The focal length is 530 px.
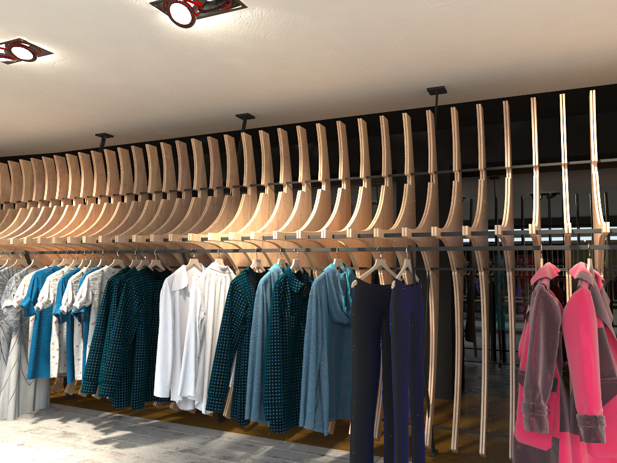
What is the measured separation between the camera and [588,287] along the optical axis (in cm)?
282

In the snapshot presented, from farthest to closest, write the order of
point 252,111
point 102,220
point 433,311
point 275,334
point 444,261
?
point 444,261
point 102,220
point 252,111
point 433,311
point 275,334

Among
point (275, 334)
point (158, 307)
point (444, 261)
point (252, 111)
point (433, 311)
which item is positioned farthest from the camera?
point (444, 261)

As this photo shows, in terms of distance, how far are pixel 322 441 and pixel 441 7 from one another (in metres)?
3.16

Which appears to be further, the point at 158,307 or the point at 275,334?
the point at 158,307

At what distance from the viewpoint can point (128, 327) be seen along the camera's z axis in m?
4.05

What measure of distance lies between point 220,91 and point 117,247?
65.9 inches

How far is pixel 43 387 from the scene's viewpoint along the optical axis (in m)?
4.94

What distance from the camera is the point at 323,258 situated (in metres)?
4.40

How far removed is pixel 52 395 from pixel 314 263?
333cm

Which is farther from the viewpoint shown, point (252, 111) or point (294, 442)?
point (252, 111)

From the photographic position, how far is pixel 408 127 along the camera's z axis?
416 cm

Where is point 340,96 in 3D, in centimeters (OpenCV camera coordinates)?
(27, -107, 455)

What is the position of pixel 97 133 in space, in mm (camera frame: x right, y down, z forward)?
(-2312, -974, 5865)

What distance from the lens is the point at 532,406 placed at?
8.72ft

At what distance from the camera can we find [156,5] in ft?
10.1

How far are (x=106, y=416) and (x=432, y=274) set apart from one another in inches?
121

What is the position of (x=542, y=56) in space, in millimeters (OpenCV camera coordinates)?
(1614, -1143, 3683)

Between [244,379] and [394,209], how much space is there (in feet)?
11.4

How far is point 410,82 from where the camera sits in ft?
13.8

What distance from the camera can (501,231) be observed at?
3.12m

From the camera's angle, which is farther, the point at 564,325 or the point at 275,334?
the point at 275,334

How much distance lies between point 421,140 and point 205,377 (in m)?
3.61
